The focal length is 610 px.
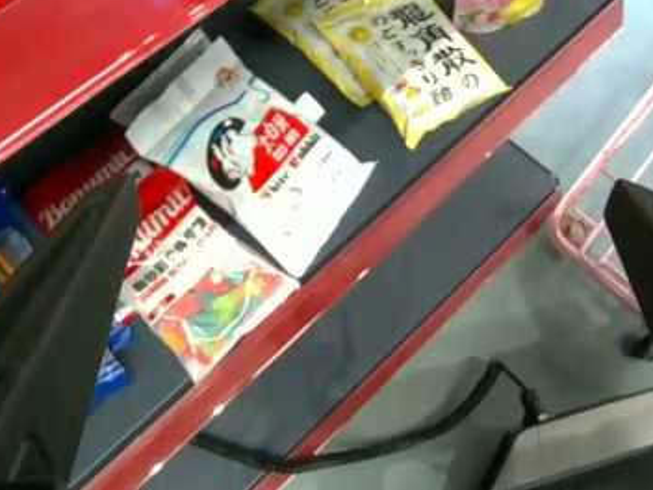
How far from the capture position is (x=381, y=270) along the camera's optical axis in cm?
96.2

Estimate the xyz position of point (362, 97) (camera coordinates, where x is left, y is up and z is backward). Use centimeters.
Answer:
(-3.8, 15.4, -63.3)

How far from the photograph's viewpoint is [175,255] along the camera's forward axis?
0.541 m

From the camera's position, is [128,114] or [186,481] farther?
[186,481]

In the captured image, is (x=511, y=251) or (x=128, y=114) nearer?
(x=128, y=114)

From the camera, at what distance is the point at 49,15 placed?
0.183 meters

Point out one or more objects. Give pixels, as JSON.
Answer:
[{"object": "black cable", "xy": [294, 457]}]

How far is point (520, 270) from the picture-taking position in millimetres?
1056

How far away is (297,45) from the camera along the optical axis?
660 millimetres

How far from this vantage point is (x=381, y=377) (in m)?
0.941

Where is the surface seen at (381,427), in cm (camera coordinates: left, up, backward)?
(-8.6, -29.0, -96.3)

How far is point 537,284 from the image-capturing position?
3.443 ft

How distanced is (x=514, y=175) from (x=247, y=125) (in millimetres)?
575

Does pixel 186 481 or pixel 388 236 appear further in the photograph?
pixel 186 481

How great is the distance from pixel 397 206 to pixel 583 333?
0.586 m

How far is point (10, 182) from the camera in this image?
23.97 inches

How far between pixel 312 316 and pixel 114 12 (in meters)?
0.423

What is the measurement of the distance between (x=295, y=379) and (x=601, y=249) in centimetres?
56.9
